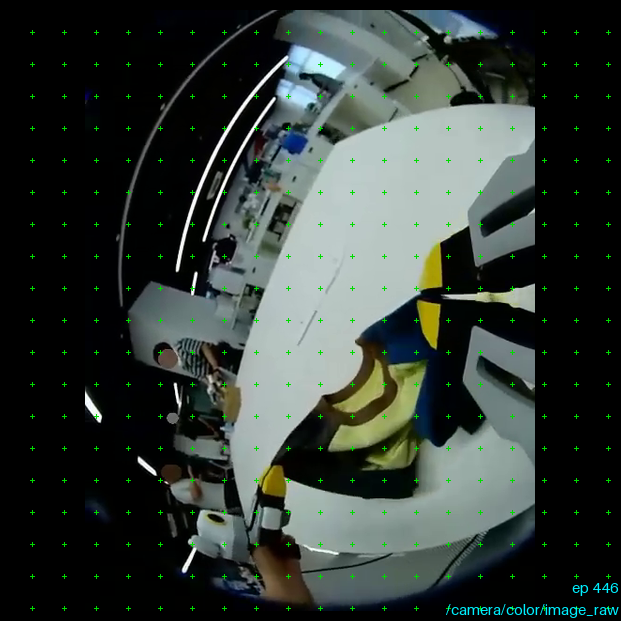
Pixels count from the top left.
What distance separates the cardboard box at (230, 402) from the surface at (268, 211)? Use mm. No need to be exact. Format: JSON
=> {"result_mm": 2064}
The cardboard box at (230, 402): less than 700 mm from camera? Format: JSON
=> {"result": false}
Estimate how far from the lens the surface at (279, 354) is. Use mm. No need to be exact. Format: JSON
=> {"result_mm": 635}
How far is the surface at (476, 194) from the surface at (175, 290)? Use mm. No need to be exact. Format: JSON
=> {"result_mm": 3877}
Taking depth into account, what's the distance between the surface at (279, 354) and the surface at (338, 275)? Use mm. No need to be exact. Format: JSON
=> {"result_mm": 354}
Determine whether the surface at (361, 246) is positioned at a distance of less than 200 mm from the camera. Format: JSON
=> {"result": false}
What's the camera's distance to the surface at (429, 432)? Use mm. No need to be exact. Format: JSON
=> {"result_mm": 125}
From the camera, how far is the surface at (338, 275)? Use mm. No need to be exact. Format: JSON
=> {"result_mm": 441}
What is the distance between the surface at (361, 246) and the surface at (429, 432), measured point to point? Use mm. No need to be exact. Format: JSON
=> {"result_mm": 350}
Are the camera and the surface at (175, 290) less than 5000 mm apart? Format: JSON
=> {"result": true}
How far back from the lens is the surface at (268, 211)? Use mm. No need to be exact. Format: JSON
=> {"result_mm": 2176}
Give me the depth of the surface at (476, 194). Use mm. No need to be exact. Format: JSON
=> {"result_mm": 187}
